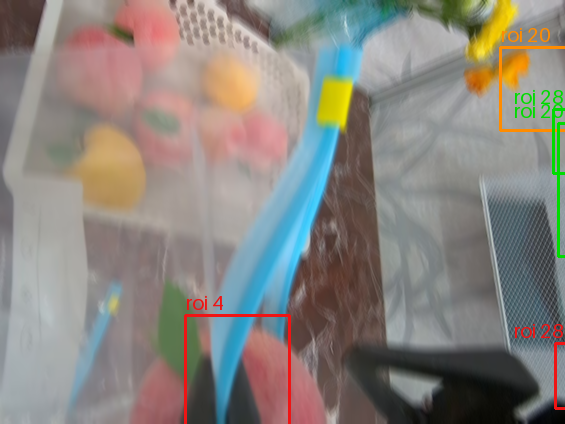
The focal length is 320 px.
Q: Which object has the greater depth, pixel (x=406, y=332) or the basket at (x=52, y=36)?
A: pixel (x=406, y=332)
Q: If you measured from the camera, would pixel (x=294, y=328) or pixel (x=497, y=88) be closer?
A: pixel (x=294, y=328)
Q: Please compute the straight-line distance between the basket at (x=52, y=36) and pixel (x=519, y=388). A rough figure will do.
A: 35 centimeters
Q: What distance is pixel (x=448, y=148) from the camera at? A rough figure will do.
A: 80 centimeters
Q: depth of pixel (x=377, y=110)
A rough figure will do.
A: 91 centimeters
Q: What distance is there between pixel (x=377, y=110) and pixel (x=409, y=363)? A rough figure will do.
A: 84 centimeters
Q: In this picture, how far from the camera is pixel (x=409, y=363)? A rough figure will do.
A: 16 centimeters
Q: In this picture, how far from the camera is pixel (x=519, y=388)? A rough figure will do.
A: 16 centimeters
